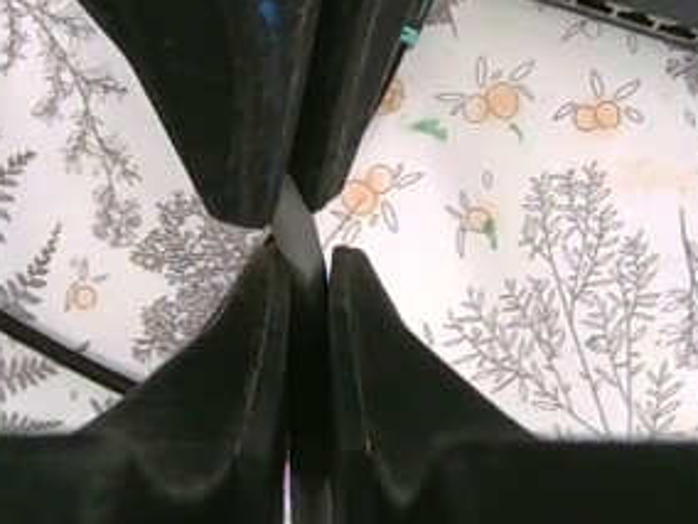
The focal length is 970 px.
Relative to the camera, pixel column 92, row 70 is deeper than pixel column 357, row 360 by 247 millimeters.
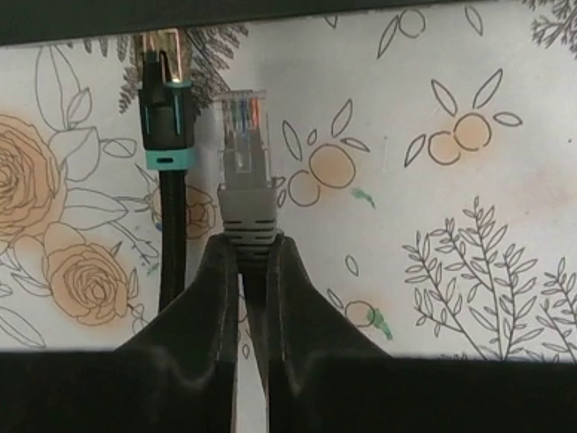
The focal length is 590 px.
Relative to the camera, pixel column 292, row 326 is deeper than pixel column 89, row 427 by 57 millimeters.
